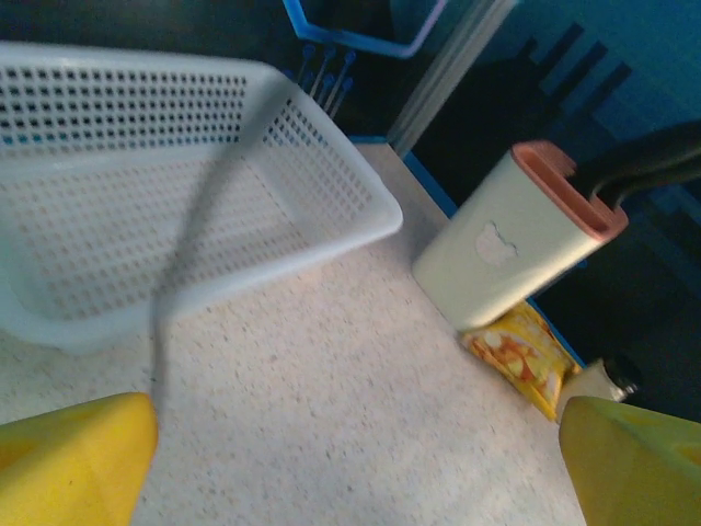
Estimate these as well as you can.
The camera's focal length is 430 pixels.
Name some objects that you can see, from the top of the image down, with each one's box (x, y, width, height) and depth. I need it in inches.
- white plastic basket: [0, 44, 402, 310]; 16.7 in
- yellow snack packet: [461, 301, 121, 120]; 20.0 in
- small jar: [556, 355, 86, 67]; 17.9 in

